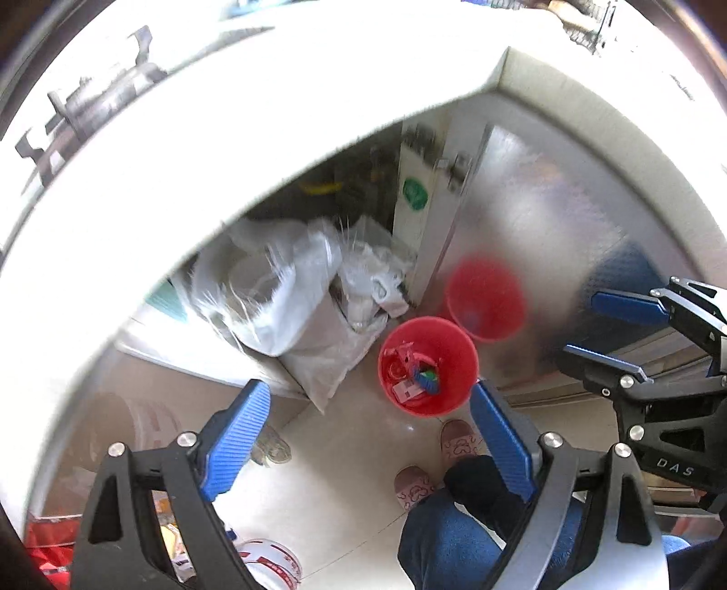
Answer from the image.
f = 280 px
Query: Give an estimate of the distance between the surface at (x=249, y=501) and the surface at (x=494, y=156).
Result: 1.029 meters
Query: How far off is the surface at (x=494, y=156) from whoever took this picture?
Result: 0.240 meters
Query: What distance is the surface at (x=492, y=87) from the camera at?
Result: 0.165 meters
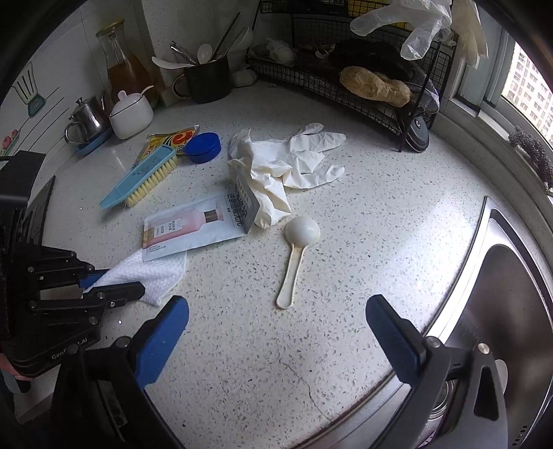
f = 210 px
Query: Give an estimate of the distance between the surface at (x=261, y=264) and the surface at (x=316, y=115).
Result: 0.255 meters
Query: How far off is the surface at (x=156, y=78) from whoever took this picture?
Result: 0.321 meters
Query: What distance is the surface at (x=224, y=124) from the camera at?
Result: 0.291 meters
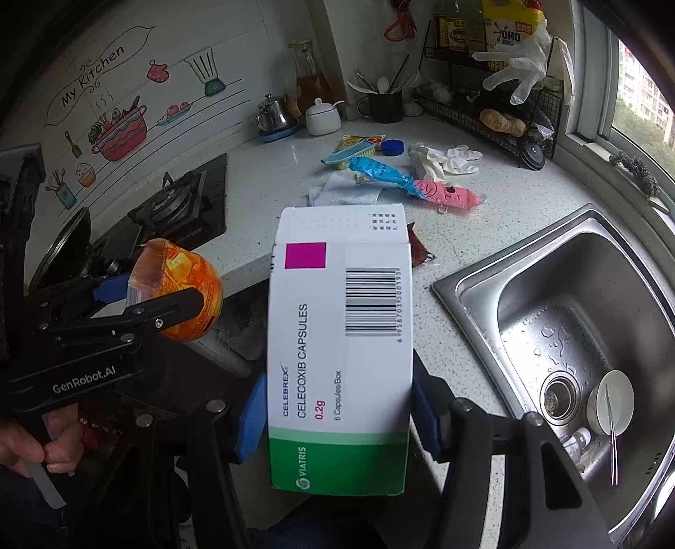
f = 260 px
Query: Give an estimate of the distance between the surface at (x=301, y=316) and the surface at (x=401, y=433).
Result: 0.061 meters
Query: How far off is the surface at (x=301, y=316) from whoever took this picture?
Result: 0.098 meters
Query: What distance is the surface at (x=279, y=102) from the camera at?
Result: 0.566 meters
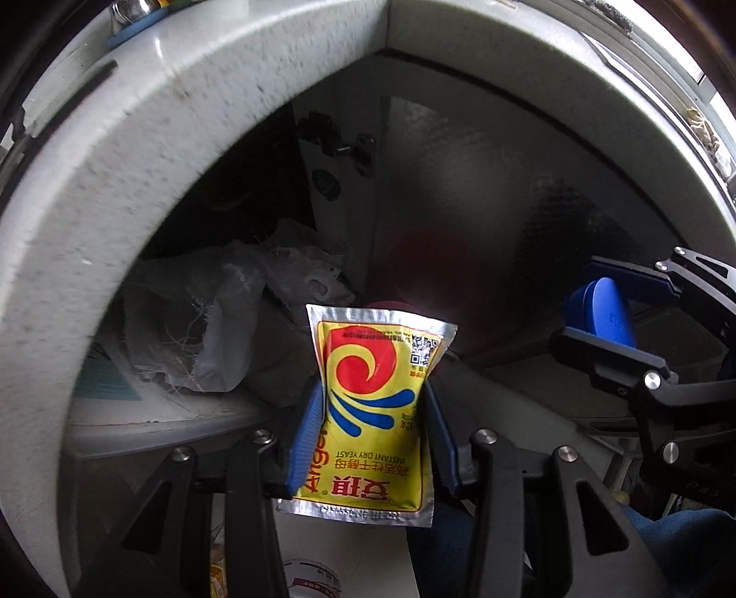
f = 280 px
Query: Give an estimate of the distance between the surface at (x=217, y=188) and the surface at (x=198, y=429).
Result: 0.352 meters
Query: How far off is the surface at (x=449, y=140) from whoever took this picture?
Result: 0.204 meters
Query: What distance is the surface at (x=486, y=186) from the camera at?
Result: 0.232 meters
